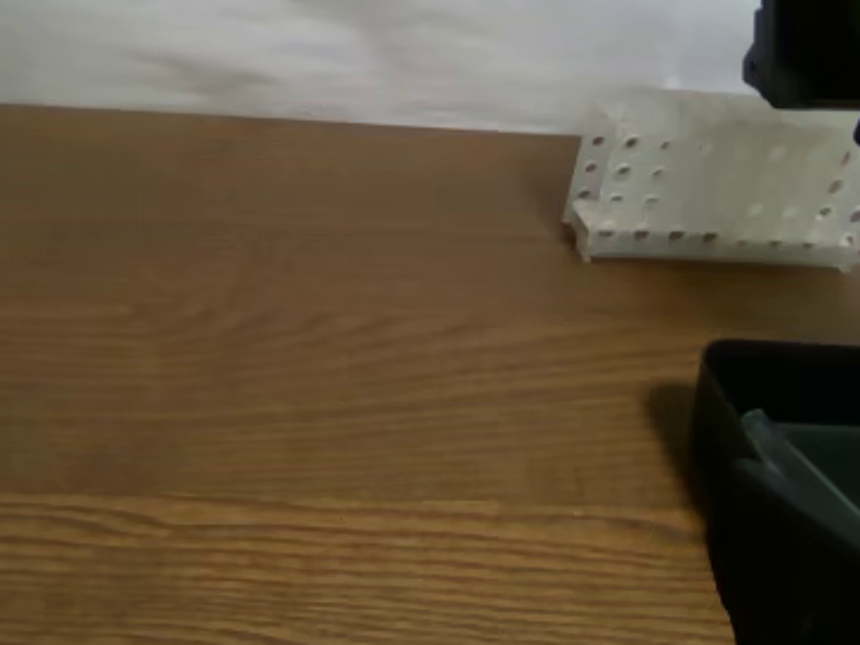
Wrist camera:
Along the direction of approach, how far does the translucent white perforated plastic rack at <717, 178> lie ahead of the tips? Something like 35.5 cm.
State the lateral offset of the translucent white perforated plastic rack at <717, 178> with respect to the gripper tips. Close to 21.9 cm right.
